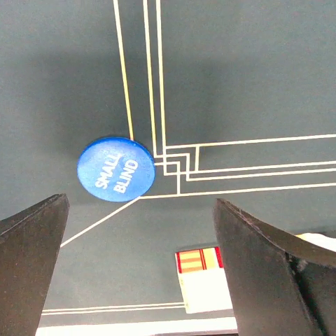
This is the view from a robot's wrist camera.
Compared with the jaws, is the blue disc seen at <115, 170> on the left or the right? left
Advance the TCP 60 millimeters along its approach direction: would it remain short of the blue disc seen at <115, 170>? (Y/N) N
